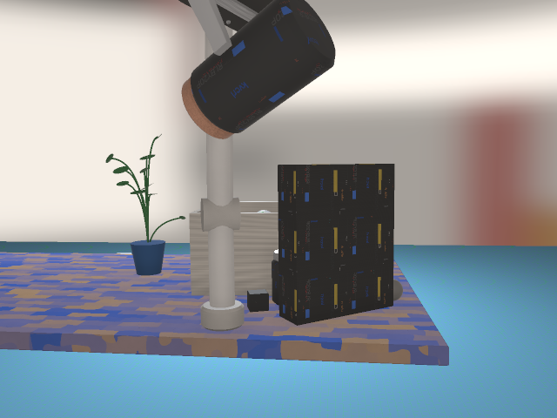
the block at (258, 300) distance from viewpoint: 86.5 cm
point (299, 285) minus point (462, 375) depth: -130.4 cm
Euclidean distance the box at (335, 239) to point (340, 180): 10.1 cm
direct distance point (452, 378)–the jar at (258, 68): 199.9 cm
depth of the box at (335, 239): 81.4 cm
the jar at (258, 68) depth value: 43.5 cm
